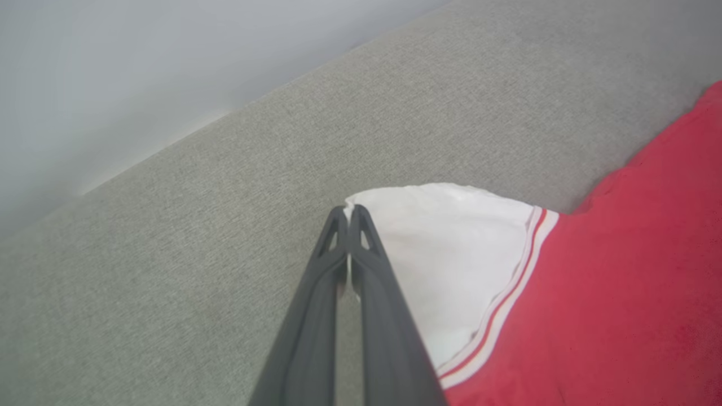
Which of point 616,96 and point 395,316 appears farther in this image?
point 616,96

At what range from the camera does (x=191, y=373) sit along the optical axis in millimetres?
174

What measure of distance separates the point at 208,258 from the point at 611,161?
334mm

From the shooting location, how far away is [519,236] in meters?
0.196

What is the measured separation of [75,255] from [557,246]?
1.206ft

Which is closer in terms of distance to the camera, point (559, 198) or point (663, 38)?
point (559, 198)

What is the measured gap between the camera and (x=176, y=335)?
7.18 inches

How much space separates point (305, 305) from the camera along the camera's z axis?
6.5 centimetres

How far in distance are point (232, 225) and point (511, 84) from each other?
0.276m

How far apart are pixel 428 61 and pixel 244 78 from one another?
0.279 meters

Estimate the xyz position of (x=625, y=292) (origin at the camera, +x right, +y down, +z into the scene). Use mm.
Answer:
(190, 72, 192)

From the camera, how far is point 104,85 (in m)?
0.309

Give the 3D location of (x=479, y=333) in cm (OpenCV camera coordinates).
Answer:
(7.3, 8.8, 17.1)

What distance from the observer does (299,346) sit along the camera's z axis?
0.057m

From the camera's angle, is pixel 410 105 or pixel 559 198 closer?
pixel 559 198

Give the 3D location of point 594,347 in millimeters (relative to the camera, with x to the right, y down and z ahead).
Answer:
(156, 104, 179)

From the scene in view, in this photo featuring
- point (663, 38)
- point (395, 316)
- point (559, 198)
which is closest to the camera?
point (395, 316)

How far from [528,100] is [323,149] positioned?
19.2 centimetres

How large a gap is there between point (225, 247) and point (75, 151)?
0.327m

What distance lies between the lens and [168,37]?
30.9 cm

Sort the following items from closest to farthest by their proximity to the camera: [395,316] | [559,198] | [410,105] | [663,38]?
1. [395,316]
2. [559,198]
3. [410,105]
4. [663,38]

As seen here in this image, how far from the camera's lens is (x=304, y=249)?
0.202 m

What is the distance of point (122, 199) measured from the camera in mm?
228
